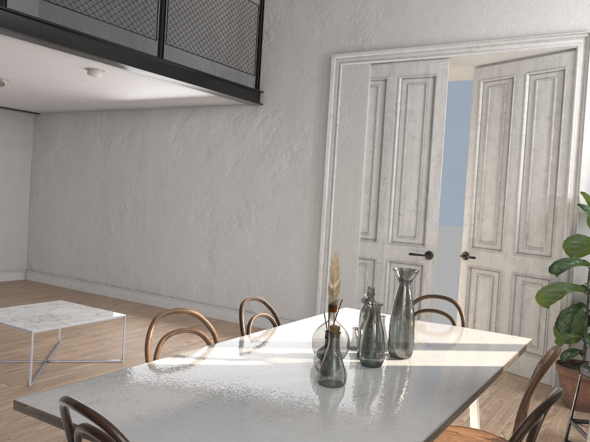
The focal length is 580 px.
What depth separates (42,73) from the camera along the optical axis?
5.39 meters

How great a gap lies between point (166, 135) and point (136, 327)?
2.43 metres

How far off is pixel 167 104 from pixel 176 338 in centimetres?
280

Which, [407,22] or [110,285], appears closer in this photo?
[407,22]

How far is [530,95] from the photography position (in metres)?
5.11

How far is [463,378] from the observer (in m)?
2.26

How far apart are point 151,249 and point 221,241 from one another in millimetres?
1135

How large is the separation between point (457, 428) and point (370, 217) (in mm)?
3276

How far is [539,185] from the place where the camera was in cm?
502

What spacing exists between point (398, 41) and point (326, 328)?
156 inches

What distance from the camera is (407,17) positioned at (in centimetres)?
552

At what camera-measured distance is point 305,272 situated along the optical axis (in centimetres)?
612

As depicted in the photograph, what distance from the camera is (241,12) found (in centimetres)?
600

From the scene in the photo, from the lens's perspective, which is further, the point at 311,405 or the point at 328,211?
the point at 328,211

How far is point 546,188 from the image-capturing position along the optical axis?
4.97 meters

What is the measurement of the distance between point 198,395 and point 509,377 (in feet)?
12.9

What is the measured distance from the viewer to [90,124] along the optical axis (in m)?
7.93

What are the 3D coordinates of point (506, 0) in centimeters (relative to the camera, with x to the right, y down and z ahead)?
(184, -192, 503)

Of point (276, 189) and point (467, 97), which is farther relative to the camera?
point (467, 97)

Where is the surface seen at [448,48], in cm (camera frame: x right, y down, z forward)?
(140, -158, 528)

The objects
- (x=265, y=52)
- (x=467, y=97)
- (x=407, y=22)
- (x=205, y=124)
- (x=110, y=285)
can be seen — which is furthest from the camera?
(x=467, y=97)

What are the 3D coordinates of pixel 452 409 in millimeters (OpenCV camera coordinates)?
(514, 618, 1906)

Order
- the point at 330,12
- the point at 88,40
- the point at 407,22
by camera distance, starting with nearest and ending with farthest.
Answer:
the point at 88,40 < the point at 407,22 < the point at 330,12
